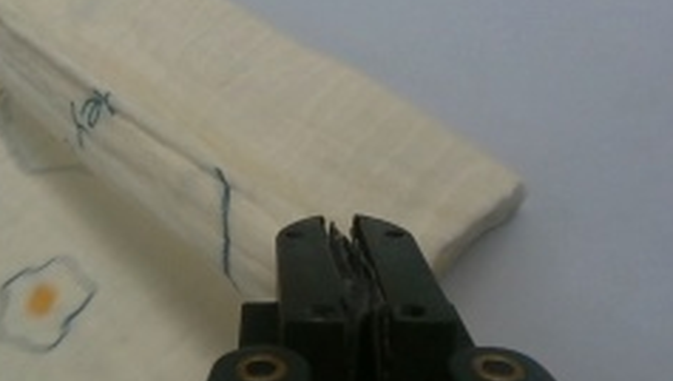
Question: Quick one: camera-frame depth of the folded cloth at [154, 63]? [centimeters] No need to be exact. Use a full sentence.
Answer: The camera is separated from the folded cloth at [154, 63] by 22cm.

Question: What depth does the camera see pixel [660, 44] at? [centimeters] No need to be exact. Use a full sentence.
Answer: Seen from the camera, pixel [660, 44] lies at a depth of 21cm.

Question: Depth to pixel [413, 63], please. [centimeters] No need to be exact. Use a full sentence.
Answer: The depth of pixel [413, 63] is 22cm.

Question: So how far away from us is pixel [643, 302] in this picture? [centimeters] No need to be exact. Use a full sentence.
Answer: From the look of it, pixel [643, 302] is 16cm from the camera.

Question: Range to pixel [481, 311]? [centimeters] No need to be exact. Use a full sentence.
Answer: The estimated depth of pixel [481, 311] from the camera is 16cm.

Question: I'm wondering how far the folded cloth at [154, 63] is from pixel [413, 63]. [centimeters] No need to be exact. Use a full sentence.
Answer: The estimated distance from the folded cloth at [154, 63] to pixel [413, 63] is 9cm.

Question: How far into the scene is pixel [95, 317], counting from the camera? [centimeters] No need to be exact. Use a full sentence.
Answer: From the lens, pixel [95, 317] is about 16cm away.

